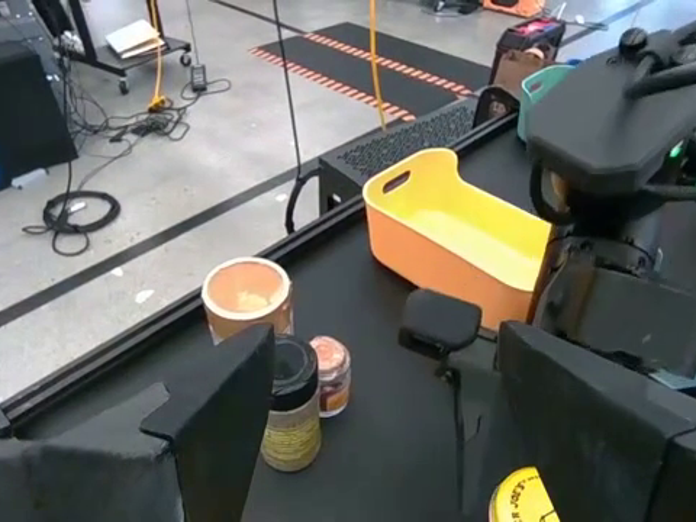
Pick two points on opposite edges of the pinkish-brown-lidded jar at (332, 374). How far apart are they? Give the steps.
True size: about 6.2 cm
Endpoints: (328, 336), (338, 414)
Size in pixels = sqrt((338 - 328)^2 + (414 - 336)^2) = 79 px
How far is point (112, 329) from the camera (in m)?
1.45
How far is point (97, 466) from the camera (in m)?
0.04
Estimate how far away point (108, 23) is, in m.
3.23
